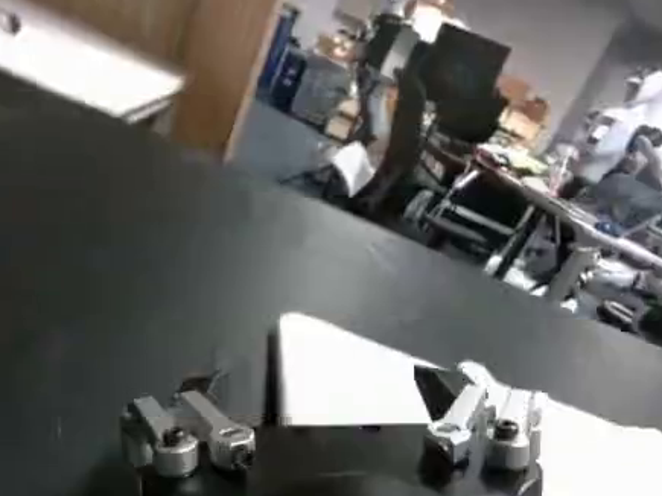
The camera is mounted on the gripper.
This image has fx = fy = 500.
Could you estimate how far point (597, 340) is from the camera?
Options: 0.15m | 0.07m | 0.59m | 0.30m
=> 0.59m
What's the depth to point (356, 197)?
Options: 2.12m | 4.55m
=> 2.12m
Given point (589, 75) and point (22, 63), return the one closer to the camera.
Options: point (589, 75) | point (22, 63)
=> point (22, 63)
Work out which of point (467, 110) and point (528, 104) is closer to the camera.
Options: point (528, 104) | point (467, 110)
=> point (467, 110)
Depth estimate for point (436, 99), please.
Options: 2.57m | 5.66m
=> 2.57m
